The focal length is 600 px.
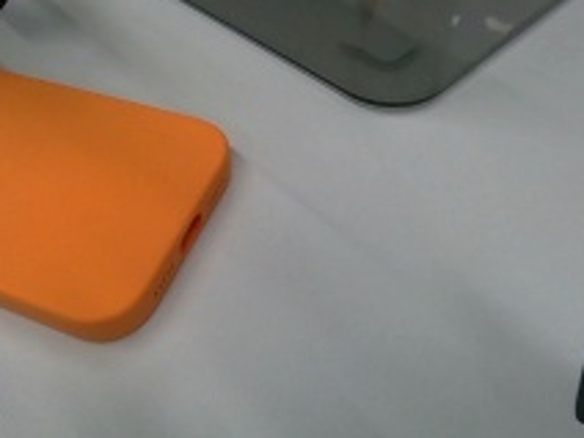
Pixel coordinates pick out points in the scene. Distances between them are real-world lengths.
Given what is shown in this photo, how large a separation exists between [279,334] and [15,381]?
0.216 ft

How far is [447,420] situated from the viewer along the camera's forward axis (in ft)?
0.443

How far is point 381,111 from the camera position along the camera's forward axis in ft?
0.654

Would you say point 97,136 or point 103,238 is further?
point 97,136

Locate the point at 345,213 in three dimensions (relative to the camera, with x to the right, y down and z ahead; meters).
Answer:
(0.015, -0.001, 0.172)

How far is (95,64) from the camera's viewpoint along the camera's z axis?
0.216 m

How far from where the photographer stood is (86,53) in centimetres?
22.1

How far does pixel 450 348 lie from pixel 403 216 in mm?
41

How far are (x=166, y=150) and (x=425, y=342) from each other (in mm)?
88

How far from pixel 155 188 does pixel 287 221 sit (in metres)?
0.038

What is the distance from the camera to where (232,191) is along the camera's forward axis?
0.583 feet

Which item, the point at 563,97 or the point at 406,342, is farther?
the point at 563,97

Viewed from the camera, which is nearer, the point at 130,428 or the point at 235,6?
the point at 130,428

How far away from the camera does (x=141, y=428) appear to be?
0.432ft

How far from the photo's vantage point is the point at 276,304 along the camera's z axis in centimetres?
15.3

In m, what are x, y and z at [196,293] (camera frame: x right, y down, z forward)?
(-0.025, 0.020, 0.155)

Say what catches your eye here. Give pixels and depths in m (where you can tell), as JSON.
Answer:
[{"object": "box", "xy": [359, 4]}, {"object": "case", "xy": [15, 194], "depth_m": 0.160}]

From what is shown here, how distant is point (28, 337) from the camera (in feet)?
0.478
